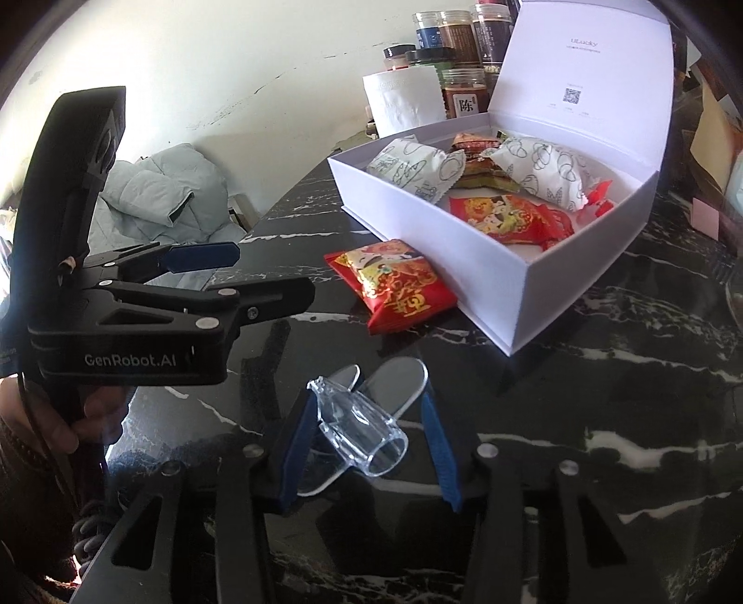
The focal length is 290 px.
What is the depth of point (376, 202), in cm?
19.4
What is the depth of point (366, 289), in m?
0.163
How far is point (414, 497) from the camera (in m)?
0.104
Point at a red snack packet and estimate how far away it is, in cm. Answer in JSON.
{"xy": [395, 286], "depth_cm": 15.2}
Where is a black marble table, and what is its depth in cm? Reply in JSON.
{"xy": [580, 418], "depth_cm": 10.2}
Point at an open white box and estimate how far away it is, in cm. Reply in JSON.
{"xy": [441, 251], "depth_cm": 14.9}
